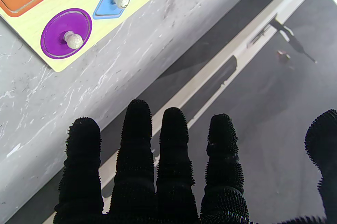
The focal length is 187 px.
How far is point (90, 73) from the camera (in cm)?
24.1
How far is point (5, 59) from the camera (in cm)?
13.2
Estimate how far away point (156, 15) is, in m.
0.274
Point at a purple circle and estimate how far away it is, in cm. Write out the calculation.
Position in the image: (66, 34)
Edges: (45, 54), (87, 13)
Apparent span = √((87 - 45)² + (54 - 13)²) = 59 px
True span ≈ 4.9 cm
Distance from the camera = focal length · true span / apparent span = 187 · 4.9 / 59 = 15.5 cm
